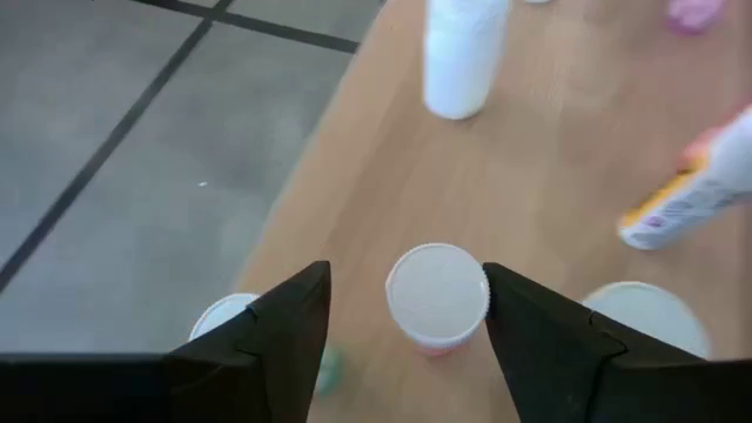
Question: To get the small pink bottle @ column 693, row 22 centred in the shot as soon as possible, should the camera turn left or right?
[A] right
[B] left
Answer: A

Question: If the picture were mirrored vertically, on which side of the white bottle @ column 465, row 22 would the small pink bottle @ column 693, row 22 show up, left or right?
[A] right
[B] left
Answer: A

